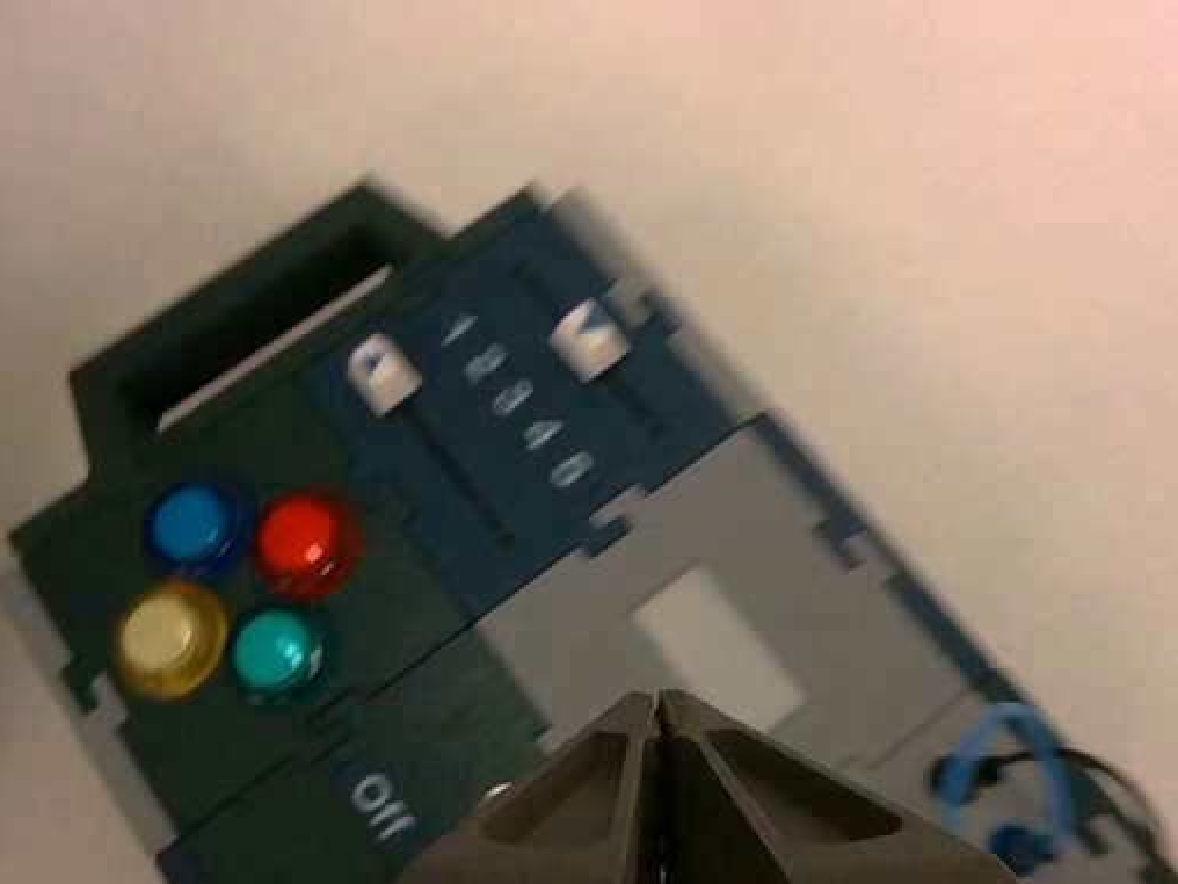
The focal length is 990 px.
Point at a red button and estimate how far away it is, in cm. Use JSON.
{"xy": [307, 541], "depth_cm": 28.2}
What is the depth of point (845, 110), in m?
0.429
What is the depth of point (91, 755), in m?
0.278
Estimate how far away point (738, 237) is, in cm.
41.3
